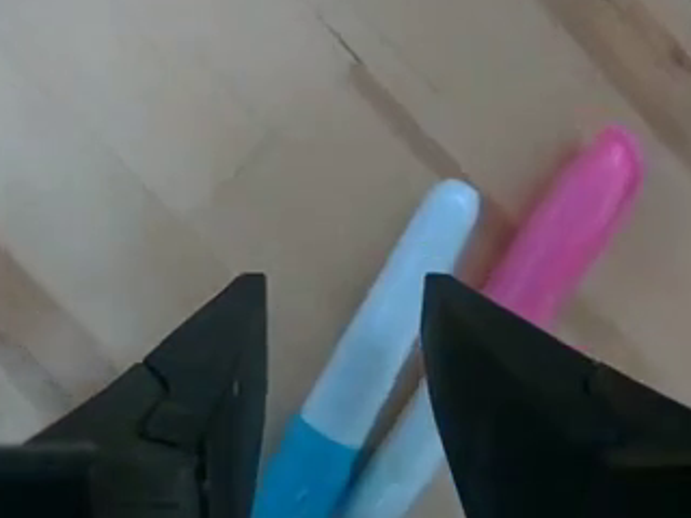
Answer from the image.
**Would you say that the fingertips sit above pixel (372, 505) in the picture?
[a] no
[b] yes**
b

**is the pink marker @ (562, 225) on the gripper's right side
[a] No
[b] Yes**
b

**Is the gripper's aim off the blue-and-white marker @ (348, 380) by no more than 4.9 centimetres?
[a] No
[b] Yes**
b

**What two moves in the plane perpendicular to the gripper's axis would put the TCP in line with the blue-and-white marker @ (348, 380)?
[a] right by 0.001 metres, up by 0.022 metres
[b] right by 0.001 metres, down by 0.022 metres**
b

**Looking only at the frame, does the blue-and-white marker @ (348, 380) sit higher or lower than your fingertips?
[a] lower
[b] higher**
a

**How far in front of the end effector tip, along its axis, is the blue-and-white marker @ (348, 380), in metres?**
0.013 metres

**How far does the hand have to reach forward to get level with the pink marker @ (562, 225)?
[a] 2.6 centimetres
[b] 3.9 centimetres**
a

